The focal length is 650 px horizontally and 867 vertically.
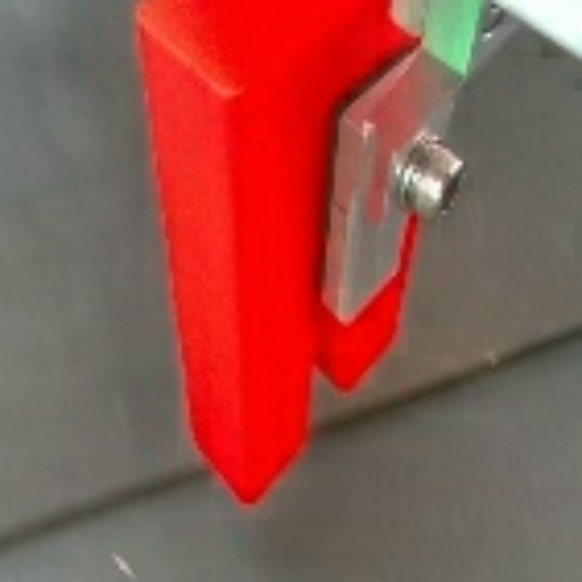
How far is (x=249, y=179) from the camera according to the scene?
11.7 cm

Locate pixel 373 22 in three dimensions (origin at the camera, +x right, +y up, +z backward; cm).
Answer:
(1.5, 3.6, -12.1)

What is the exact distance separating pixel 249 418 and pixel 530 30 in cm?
18.1

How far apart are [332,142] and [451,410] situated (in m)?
0.161

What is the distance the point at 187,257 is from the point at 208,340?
18 millimetres

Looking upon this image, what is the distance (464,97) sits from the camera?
261 millimetres

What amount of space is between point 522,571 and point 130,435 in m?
0.147

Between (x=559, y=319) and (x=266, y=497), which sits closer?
(x=266, y=497)

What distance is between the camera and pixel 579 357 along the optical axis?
28.1 centimetres

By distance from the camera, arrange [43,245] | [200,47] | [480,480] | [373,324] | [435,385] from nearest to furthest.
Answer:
1. [200,47]
2. [373,324]
3. [43,245]
4. [480,480]
5. [435,385]

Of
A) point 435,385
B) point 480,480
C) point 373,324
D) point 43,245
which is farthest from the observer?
point 435,385

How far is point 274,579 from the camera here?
22.7 centimetres

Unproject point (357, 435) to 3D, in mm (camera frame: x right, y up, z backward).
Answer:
(26, -44, -259)

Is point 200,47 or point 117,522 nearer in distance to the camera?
point 200,47

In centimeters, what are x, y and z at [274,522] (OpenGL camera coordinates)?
(-0.6, -6.5, -23.9)

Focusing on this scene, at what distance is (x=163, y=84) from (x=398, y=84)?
0.140ft

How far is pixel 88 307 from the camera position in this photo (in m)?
0.230

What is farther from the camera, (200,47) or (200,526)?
(200,526)

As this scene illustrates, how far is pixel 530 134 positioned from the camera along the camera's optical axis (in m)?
0.269

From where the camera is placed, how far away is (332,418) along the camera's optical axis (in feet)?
0.841

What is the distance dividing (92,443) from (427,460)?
12.8 cm

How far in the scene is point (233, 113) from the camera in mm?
108

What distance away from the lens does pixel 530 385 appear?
272 millimetres
